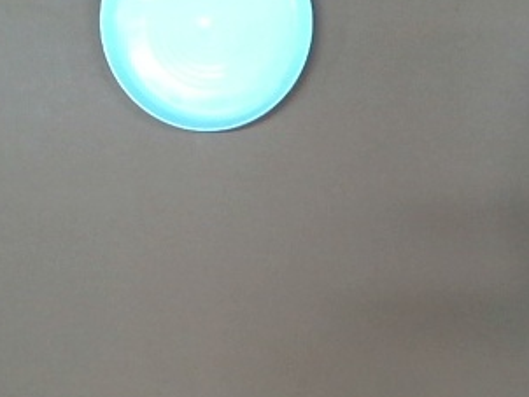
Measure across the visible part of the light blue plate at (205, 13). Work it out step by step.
Physical size ≈ 18.5 cm
Edges: (100, 20), (312, 20)
Size in pixels = 312 - 100 = 212 px
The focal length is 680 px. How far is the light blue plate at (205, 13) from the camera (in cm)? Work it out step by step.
Depth = focal length · physical size / size in pixels = 680 · 18.5 / 212 = 59.3 cm
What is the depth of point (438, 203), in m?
0.628
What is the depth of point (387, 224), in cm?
63.2
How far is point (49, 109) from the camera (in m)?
0.622
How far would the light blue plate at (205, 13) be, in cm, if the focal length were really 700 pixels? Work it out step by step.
Depth = focal length · physical size / size in pixels = 700 · 18.5 / 212 = 61.1 cm
